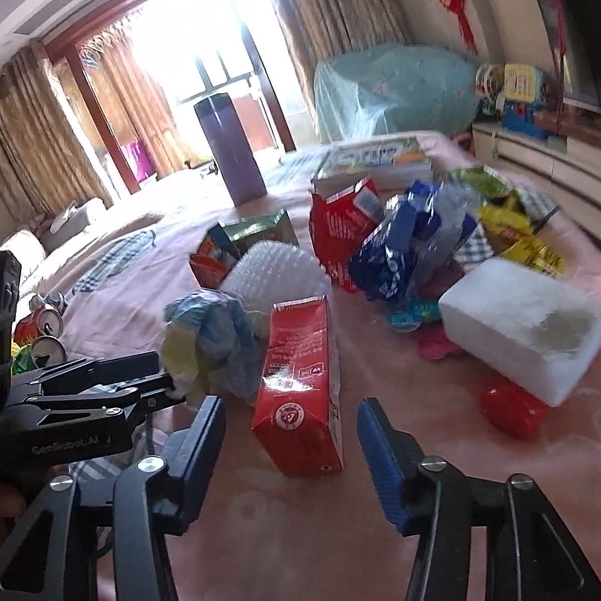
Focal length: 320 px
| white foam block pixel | <524, 329> |
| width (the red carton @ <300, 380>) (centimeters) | 3.0 |
